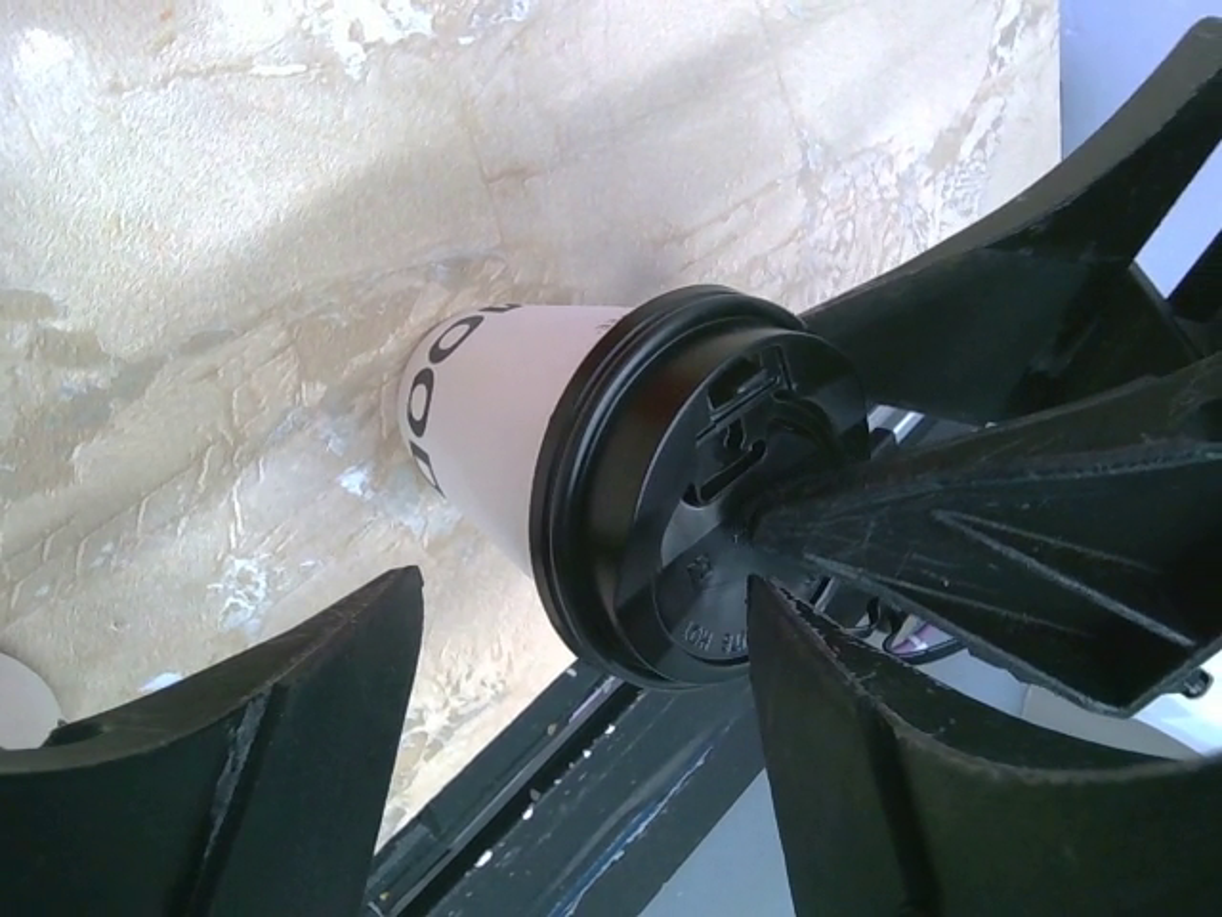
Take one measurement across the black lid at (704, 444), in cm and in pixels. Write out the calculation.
Real span: about 8.2 cm
Edges: (625, 679), (755, 298)
Span in the image = sqrt((755 - 625)^2 + (679 - 298)^2) = 403 px
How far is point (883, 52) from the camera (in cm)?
32.5
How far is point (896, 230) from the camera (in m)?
0.366
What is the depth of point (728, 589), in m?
0.158
